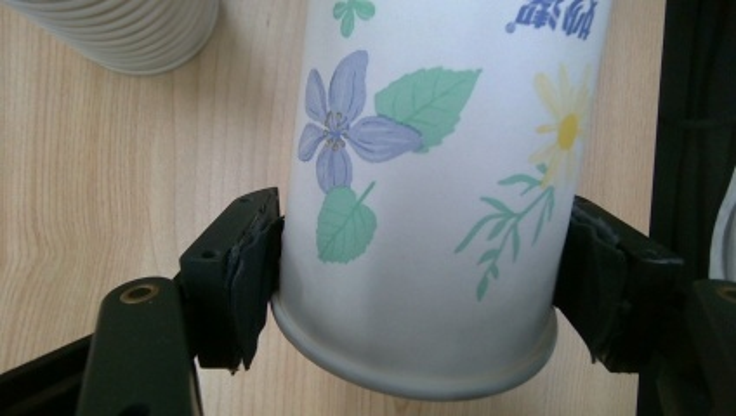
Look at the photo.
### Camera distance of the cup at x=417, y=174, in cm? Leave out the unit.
5.2

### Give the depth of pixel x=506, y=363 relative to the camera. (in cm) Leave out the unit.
6.0

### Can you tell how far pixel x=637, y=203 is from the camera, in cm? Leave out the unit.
19.9

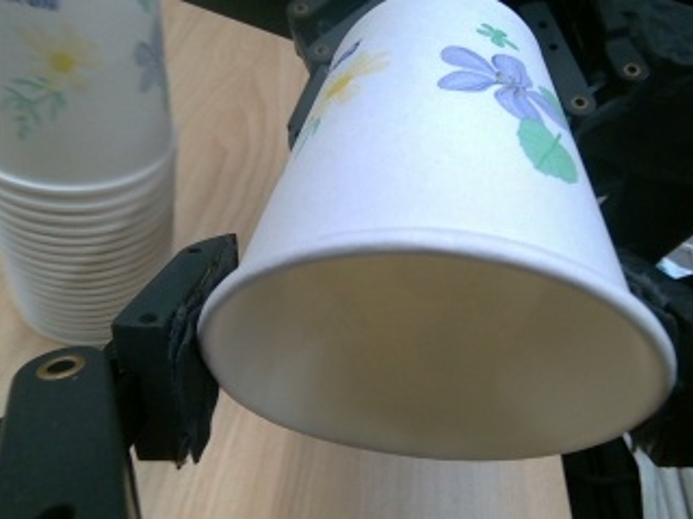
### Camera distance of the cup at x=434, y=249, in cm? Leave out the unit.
4.8

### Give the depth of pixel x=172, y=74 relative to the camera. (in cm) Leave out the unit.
39.1

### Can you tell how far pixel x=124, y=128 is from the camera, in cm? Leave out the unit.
15.3

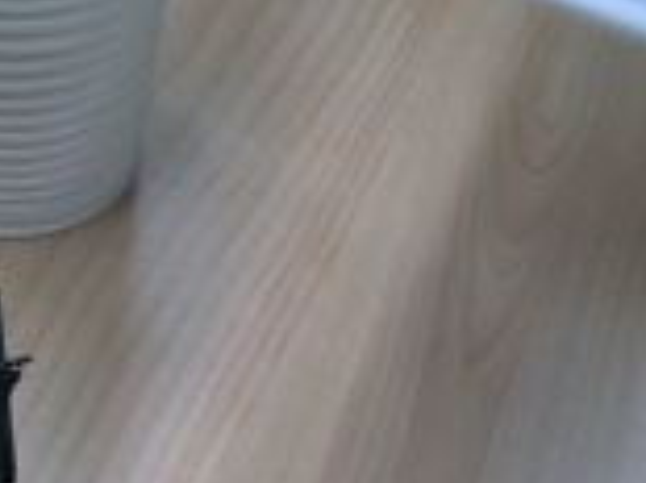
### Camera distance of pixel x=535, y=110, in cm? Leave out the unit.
31.0

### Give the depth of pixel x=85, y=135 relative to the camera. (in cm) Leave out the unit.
20.9

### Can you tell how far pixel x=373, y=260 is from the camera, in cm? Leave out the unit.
25.6

